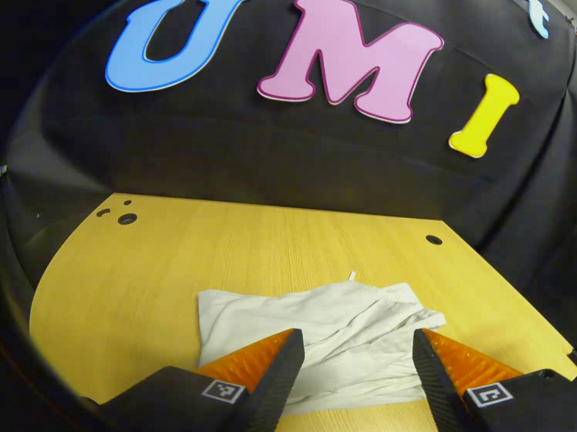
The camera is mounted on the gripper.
<question>Can you see the table? Return JSON.</question>
<answer>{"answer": true}</answer>
